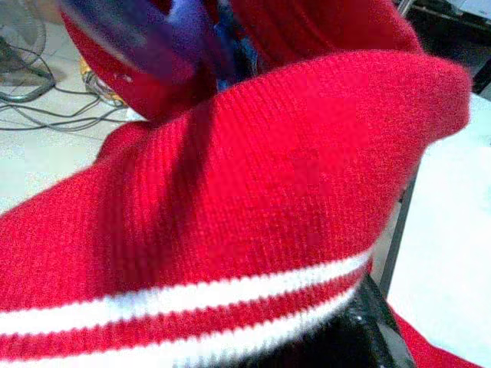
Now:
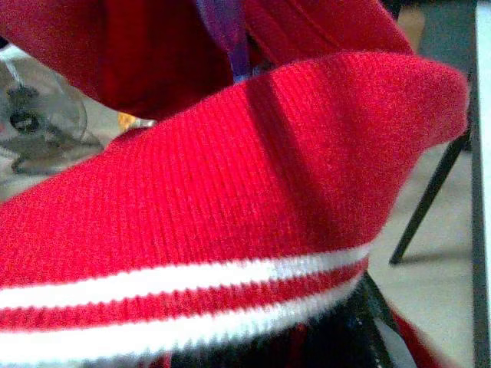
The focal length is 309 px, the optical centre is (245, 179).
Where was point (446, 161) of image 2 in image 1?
hidden
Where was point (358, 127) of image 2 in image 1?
moved
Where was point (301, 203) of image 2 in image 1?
moved
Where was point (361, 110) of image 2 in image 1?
moved
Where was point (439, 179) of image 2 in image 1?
hidden
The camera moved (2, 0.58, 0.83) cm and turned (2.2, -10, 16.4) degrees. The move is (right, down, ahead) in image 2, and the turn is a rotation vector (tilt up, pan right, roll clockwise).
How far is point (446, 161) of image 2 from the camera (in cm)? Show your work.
Match in image 1: hidden, so can't triangulate
Depth by eye ≈ 64.7 cm
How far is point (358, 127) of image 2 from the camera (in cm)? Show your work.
Match in image 1: it moved, so can't triangulate
Depth by eye ≈ 5.7 cm
